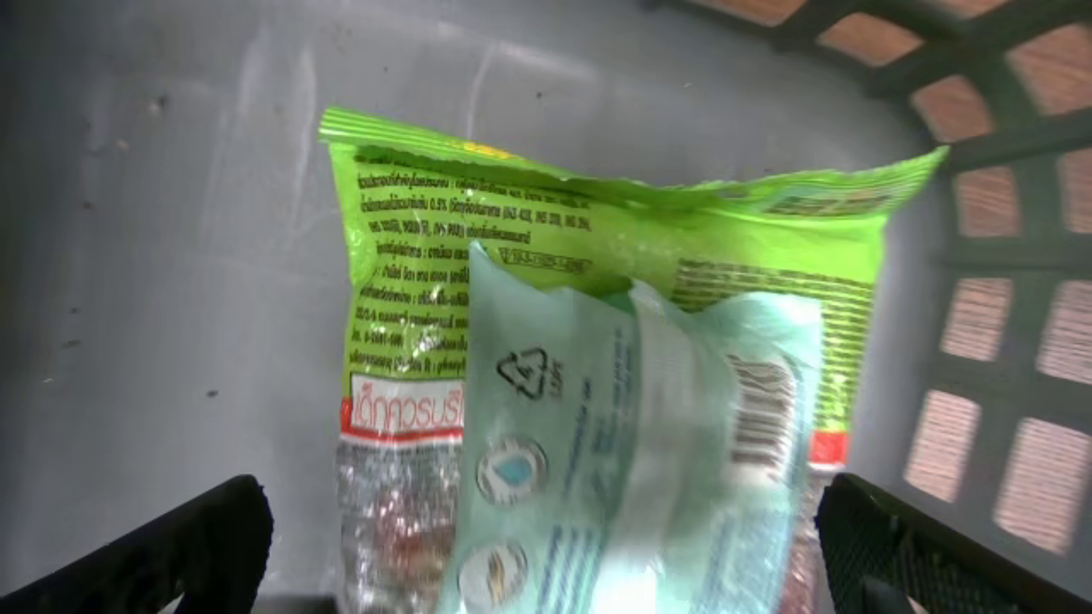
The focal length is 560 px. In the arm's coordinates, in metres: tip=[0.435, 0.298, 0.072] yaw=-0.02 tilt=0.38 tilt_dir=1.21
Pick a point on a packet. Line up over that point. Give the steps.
Packet: pixel (719, 239)
Going straight down, the gripper lands at: (516, 412)
Error right in the picture ≈ 0.050 m
Error up in the picture ≈ 0.047 m
Picture right, in the arm's axes = (cos(yaw), sin(yaw)) = (cos(-0.02), sin(-0.02)) = (1.000, -0.020)
Picture up, in the arm's axes = (-sin(yaw), cos(yaw)) = (0.020, 1.000)
Move = error right × picture right + error up × picture up = 0.050 × (1.000, -0.020) + 0.047 × (0.020, 1.000) = (0.051, 0.046) m
Target = tip + move = (0.435, 0.298) + (0.051, 0.046) = (0.486, 0.344) m
Length of the move = √(0.051² + 0.046²) = 0.069 m
Lined up to begin with (within 0.02 m)? 0.069 ≥ 0.02, so no
